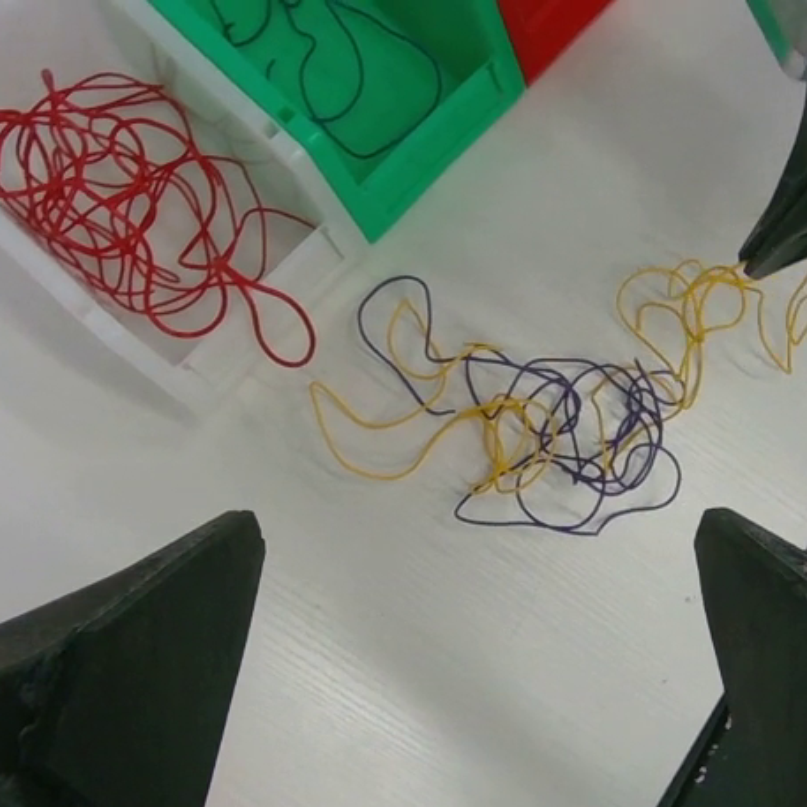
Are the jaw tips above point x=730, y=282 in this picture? no
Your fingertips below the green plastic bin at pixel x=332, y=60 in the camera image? yes
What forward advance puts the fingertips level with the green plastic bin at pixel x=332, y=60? 13.4 inches
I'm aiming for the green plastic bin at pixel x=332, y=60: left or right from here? left
